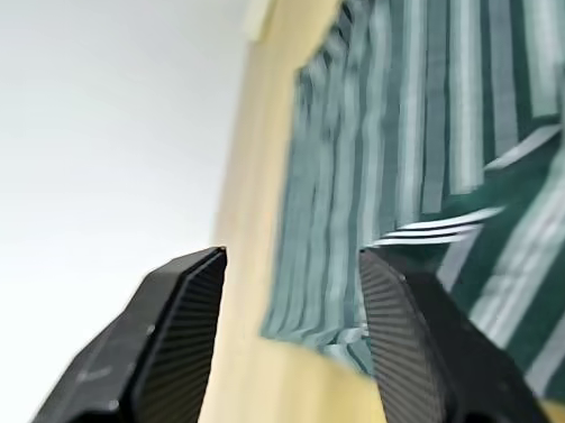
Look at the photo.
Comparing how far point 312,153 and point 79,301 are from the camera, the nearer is point 312,153.
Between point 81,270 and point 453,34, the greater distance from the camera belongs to point 81,270.
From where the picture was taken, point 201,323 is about 7.9 centimetres away.
